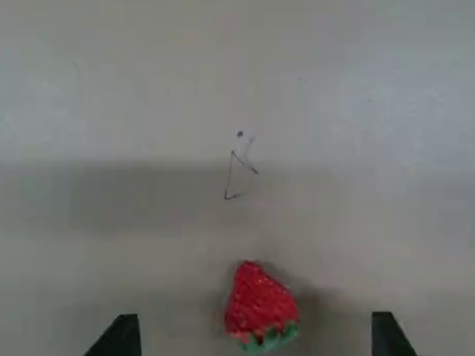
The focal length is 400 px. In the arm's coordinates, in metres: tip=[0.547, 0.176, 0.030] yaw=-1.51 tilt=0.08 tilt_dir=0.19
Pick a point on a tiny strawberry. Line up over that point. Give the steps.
Tiny strawberry: at (259, 307)
Spot straight below the gripper: (260, 311)
Offset right in the picture ≈ 0.000 m
Offset up in the picture ≈ 0.001 m
Picture right, in the arm's axes = (cos(yaw), sin(yaw)) = (cos(-1.51), sin(-1.51)) = (0.061, -0.998)
Picture up, in the arm's axes = (-sin(yaw), cos(yaw)) = (0.998, 0.061)
Move = offset right × picture right + offset up × picture up = 0.000 × (0.061, -0.998) + 0.001 × (0.998, 0.061) = (0.001, 0.000) m
Goal = tip + move = (0.547, 0.176) + (0.001, 0.000) = (0.548, 0.176) m
Length of the move = √(0.001² + 0.000²) = 0.001 m
Lined up before the move (within 0.02 m)? 0.001 < 0.02, so yes
